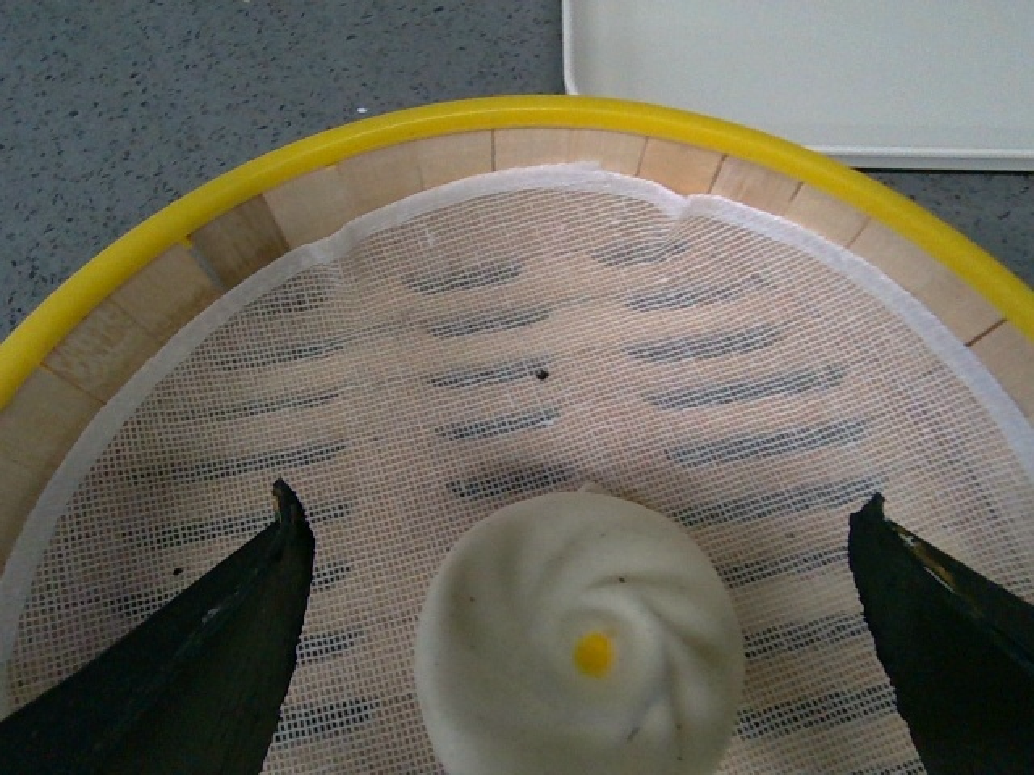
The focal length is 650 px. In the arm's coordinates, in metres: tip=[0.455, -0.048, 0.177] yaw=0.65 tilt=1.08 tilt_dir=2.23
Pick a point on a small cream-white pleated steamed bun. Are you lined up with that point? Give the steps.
Small cream-white pleated steamed bun: at (580, 636)
Going straight down, the gripper lands at: (570, 542)
Offset right in the picture: about 0.001 m
Offset up in the picture: about -0.015 m
Picture right, in the arm's axes = (cos(yaw), sin(yaw)) = (cos(0.65), sin(0.65)) = (0.796, 0.605)
Picture up, in the arm's axes = (-sin(yaw), cos(yaw)) = (-0.605, 0.796)
Move = offset right * picture right + offset up * picture up = 0.001 * (0.796, 0.605) + (-0.015) * (-0.605, 0.796) = (0.010, -0.011) m
Target = tip + move = (0.455, -0.048) + (0.010, -0.011) = (0.465, -0.059) m
Length of the move = sqrt(0.010^2 + (-0.011)^2) = 0.015 m
Lined up (within 0.02 m)? 0.015 < 0.02, so yes
